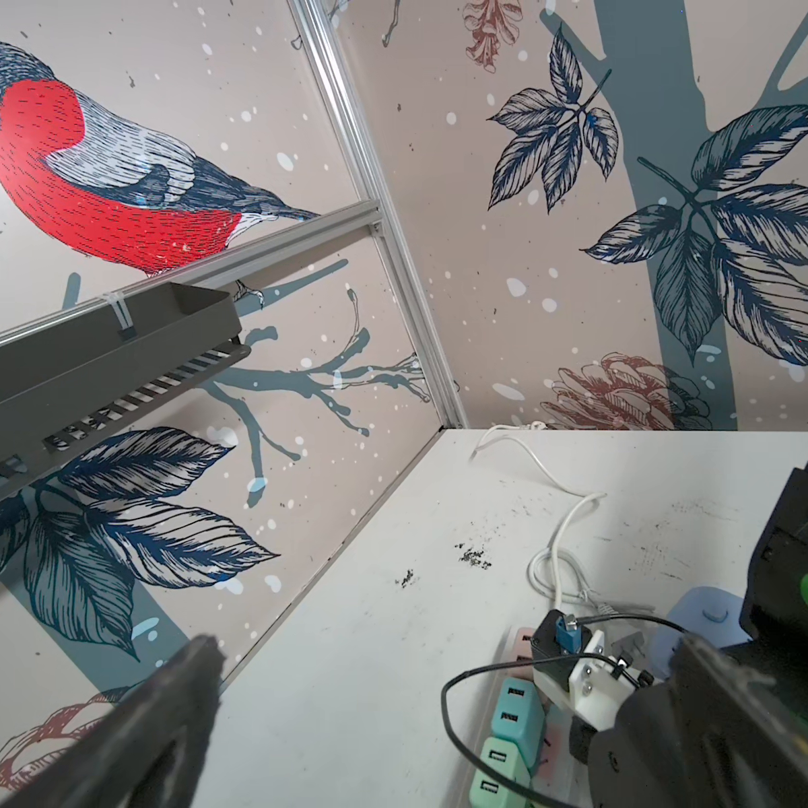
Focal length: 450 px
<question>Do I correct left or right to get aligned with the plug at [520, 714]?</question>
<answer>right</answer>
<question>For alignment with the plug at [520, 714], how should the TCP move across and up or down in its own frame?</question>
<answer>right by 58 mm, down by 254 mm</answer>
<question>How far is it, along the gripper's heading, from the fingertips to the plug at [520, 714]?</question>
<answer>135 mm</answer>
